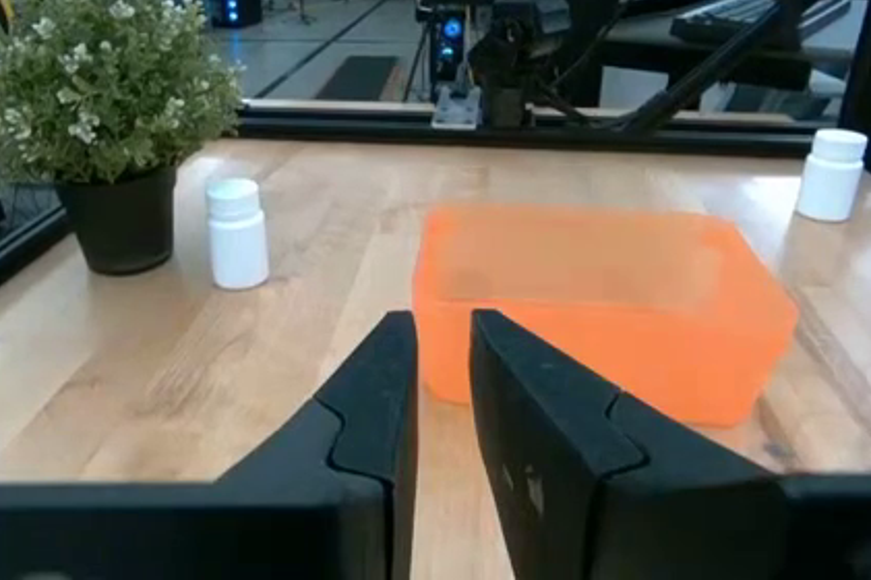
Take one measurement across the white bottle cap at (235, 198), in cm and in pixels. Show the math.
Physical size ≈ 3.4 cm
Endpoints: (207, 198), (259, 198)
Size in pixels = 259 - 207 = 52 px
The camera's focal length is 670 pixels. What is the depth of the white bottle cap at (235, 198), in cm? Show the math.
Distance = focal length * physical size / size in pixels = 670 * 3.4 / 52 = 43.8 cm
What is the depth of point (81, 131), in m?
0.40
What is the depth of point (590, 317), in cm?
31.2
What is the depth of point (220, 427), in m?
0.34
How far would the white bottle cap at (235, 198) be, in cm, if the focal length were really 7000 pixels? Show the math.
Distance = focal length * physical size / size in pixels = 7000 * 3.4 / 52 = 457.7 cm
